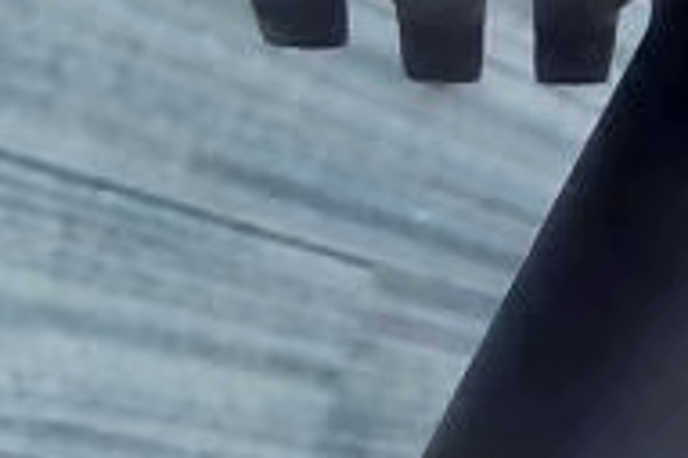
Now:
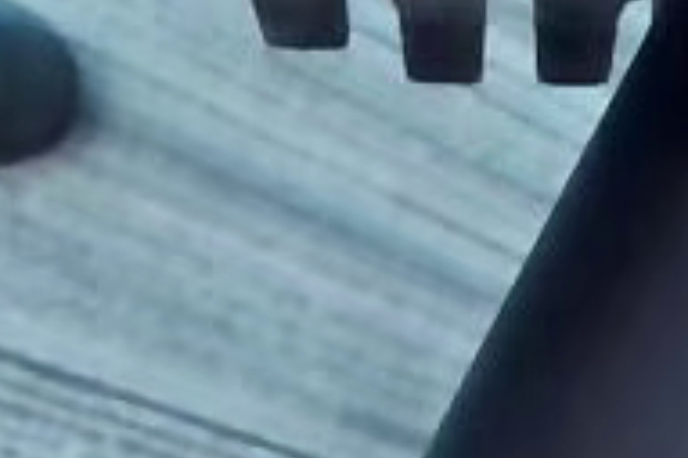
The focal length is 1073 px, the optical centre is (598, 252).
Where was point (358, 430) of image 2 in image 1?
[208, 174]
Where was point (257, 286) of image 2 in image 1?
[87, 30]
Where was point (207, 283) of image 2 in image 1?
[32, 26]
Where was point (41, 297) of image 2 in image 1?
out of view
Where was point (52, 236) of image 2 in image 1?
out of view
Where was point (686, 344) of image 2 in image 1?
on the gripper
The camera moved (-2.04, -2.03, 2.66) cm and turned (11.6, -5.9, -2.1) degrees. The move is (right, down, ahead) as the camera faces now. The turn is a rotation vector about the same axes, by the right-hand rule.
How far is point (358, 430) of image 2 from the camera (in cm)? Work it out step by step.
In image 1: (208, 174)
Lens distortion: small
Without the rotation = (208, 174) rotated by (-11.6, 5.9, 2.1) degrees = (327, 379)
Shift in y = 379 − 430 = -51 px
Pixels from centre = 379 − 252 = 127 px
Depth = (focal length × move down − pixels from centre × move ahead) ÷ shift = (1073 × (-2.03) − 127 × 2.66) ÷ (-51) = (-2178.19 − 337.82) ÷ (-51) = -2516.01 ÷ (-51) = 49.3 cm
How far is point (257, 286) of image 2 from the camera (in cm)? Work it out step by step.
In image 1: (87, 30)
Lens distortion: small
Without the rotation = (87, 30) rotated by (-11.6, 5.9, 2.1) degrees = (230, 240)
Shift in y = 240 − 286 = -46 px
Pixels from centre = 240 − 252 = -12 px
Depth = (focal length × move down − pixels from centre × move ahead) ÷ shift = (1073 × (-2.03) − (-12) × 2.66) ÷ (-46) = (-2178.19 − (-31.92)) ÷ (-46) = -2146.27 ÷ (-46) = 46.7 cm
